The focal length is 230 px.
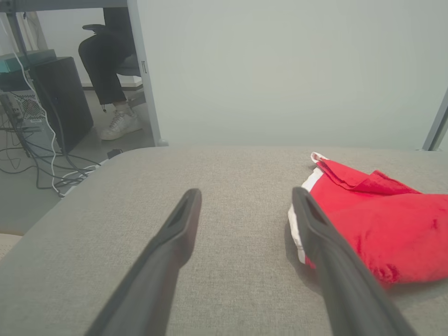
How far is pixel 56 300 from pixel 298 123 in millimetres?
754

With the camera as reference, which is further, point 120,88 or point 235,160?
point 120,88

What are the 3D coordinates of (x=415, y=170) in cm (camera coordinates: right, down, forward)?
(34.9, 0.4, 37.7)

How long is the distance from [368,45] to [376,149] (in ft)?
1.236

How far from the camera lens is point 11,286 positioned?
25.4cm

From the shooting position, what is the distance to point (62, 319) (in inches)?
8.56

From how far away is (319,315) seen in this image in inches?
7.57

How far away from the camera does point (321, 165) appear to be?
14.92 inches

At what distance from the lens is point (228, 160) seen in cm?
45.1

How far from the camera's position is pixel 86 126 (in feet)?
5.585

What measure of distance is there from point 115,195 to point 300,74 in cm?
62.2

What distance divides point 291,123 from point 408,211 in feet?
1.958

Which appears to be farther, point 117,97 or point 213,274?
point 117,97

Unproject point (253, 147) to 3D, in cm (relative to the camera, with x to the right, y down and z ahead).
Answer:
(6.5, -4.3, 50.0)

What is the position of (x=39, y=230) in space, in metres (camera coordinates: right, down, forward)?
(-0.254, 0.086, 0.331)

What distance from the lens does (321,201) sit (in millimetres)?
312

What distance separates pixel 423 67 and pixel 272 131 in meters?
0.509

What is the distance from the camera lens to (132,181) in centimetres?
41.1

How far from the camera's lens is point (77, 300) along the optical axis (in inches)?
9.06

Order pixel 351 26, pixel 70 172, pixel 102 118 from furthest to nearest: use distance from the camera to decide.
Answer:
pixel 102 118 → pixel 70 172 → pixel 351 26

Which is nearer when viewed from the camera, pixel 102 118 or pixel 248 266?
pixel 248 266

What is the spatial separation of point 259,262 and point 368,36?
2.383 feet

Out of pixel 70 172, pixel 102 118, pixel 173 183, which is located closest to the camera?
pixel 173 183
